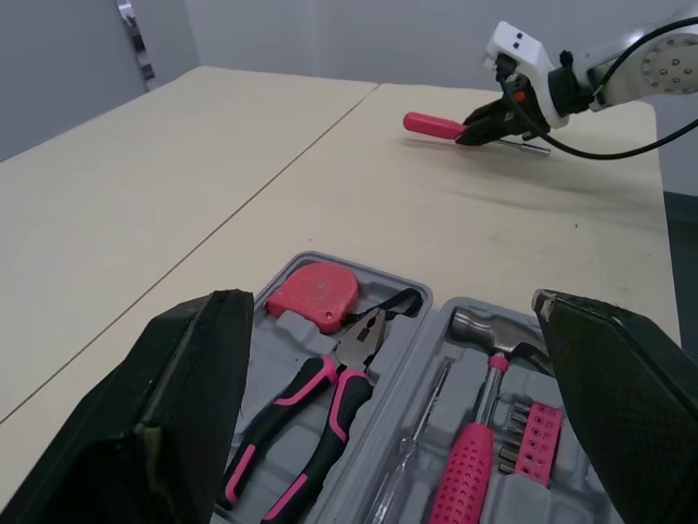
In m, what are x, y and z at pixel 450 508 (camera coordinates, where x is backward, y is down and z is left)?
(-0.203, 0.117, -0.047)

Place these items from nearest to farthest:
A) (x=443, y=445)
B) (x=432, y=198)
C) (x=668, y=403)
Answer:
(x=668, y=403)
(x=443, y=445)
(x=432, y=198)

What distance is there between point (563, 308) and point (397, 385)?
0.176 meters

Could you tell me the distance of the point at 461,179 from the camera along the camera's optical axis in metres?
0.453

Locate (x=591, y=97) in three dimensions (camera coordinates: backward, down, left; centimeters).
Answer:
(-39.2, -15.1, -22.0)

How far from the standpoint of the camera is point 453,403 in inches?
9.63

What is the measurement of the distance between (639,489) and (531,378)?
0.198 meters

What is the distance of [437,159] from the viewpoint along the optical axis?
1.611 ft

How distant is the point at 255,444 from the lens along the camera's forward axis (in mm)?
232

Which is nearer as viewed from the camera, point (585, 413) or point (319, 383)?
point (585, 413)

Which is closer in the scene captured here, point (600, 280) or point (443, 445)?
point (443, 445)

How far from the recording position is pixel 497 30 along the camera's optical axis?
1.315 ft

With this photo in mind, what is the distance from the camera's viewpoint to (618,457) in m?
0.071

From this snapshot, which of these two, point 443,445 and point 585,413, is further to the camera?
point 443,445

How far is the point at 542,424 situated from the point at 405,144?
0.378m

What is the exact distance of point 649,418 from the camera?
6.4cm

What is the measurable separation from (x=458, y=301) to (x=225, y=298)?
23.9 cm

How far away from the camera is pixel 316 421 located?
0.809ft

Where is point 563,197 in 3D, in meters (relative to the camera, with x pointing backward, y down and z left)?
(-0.416, -0.063, -0.205)

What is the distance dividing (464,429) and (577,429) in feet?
0.539

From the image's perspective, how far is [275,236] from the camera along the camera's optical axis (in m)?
0.401

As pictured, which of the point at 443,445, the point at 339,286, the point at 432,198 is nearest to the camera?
the point at 443,445

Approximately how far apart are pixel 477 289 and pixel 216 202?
0.922 feet
